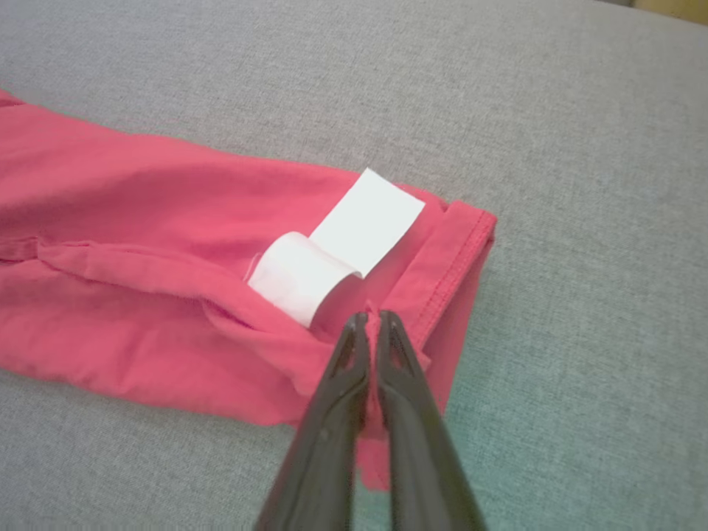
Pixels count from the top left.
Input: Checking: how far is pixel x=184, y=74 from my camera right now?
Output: Roughly 9.6 in from the viewpoint.
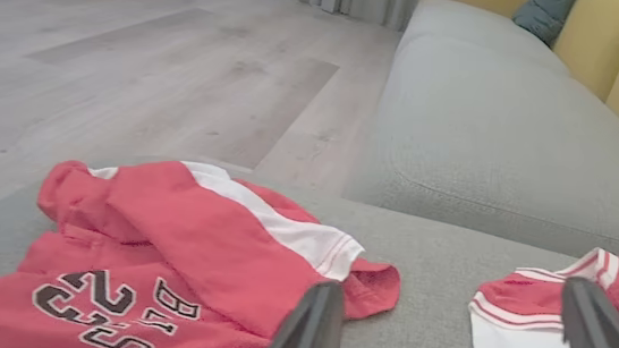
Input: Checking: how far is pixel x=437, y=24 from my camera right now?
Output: Roughly 71.6 in from the viewpoint.
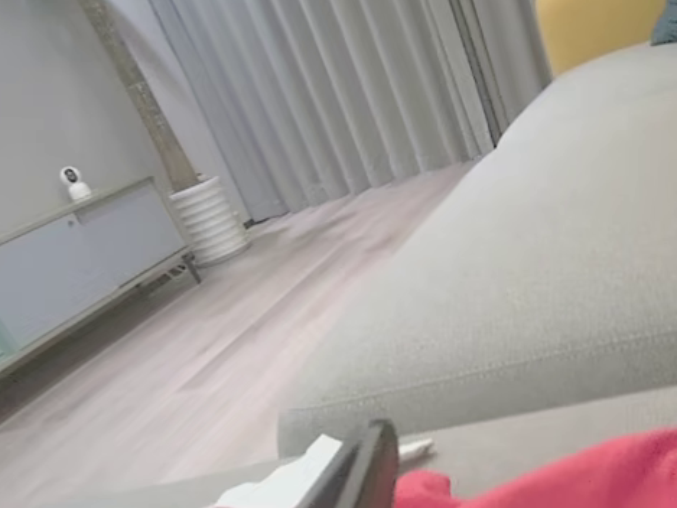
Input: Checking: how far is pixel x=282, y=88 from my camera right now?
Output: Roughly 165.9 in from the viewpoint.
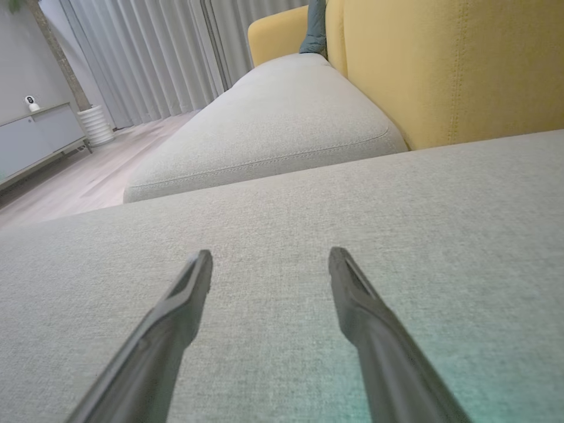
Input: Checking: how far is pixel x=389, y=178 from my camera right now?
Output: Roughly 10.0 in from the viewpoint.
